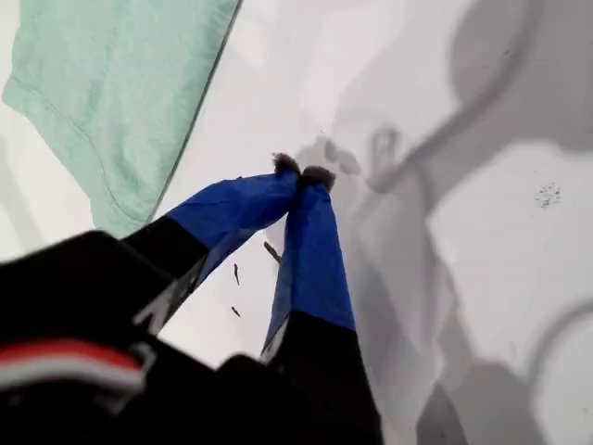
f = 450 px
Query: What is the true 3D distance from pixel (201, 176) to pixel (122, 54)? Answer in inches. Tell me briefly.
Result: About 3.2 inches.
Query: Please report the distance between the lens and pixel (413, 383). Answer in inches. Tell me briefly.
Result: Around 6.3 inches.
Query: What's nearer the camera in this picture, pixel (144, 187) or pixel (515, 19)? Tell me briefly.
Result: Pixel (515, 19), I think.
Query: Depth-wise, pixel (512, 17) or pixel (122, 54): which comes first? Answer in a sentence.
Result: Pixel (512, 17) is the nearer one.
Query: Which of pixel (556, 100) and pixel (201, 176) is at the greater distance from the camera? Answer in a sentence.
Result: Pixel (201, 176) is farther.
